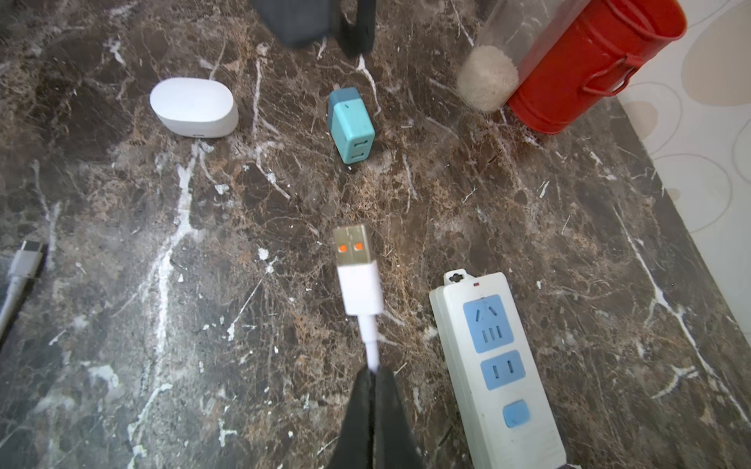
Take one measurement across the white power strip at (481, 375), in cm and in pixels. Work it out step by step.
True size ≈ 6.3 cm
Endpoints: (452, 383), (534, 361)
Size in pixels = sqrt((534 - 452)^2 + (383 - 361)^2) = 85 px
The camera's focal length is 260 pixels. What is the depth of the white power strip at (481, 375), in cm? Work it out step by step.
Depth = focal length * true size / size in pixels = 260 * 6.3 / 85 = 19.3 cm
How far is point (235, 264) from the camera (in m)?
0.202
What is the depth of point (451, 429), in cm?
19.9
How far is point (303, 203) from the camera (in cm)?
22.8
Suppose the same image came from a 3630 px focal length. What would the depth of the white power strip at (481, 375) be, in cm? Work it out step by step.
Depth = focal length * true size / size in pixels = 3630 * 6.3 / 85 = 269.0 cm
